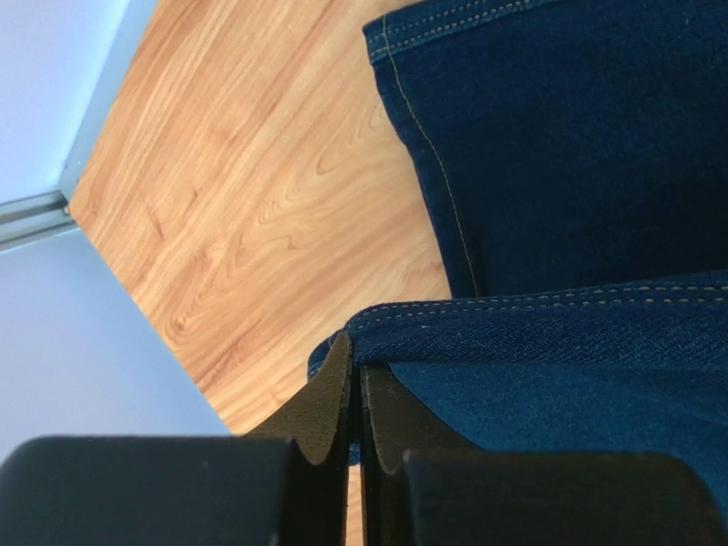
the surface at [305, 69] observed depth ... 10 in
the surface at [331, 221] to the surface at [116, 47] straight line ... 8 in
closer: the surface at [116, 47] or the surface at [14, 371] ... The surface at [116, 47]
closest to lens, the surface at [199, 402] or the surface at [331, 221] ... The surface at [331, 221]
